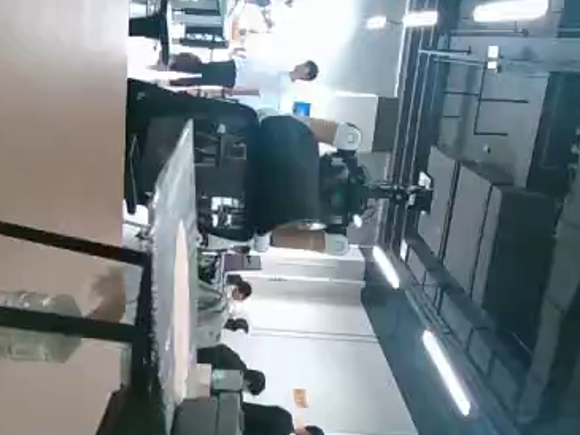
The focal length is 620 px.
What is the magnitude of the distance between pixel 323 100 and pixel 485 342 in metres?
2.63

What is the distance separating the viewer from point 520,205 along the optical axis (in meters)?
4.92

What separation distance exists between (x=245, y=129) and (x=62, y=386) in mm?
1423

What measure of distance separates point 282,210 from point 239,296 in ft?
16.03

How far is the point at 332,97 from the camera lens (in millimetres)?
6050

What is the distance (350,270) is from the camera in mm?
6923

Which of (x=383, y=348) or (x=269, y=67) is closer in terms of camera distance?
(x=269, y=67)

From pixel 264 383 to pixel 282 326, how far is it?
2.751ft

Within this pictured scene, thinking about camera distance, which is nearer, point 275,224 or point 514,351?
point 275,224

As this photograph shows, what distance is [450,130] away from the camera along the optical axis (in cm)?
603.0

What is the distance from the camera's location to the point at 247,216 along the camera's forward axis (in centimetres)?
187.8

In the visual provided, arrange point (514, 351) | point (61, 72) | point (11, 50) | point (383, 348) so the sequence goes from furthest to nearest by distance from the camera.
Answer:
point (383, 348) > point (514, 351) > point (61, 72) > point (11, 50)

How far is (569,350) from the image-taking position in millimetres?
4494

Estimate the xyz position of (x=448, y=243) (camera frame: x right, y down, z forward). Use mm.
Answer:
(1441, 245, 5864)

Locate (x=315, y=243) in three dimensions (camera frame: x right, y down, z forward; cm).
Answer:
(9.4, 10.4, 243.9)

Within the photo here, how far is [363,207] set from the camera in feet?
7.97

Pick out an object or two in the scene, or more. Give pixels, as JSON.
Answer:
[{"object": "net", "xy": [170, 257]}]

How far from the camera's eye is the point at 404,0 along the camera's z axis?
6013mm
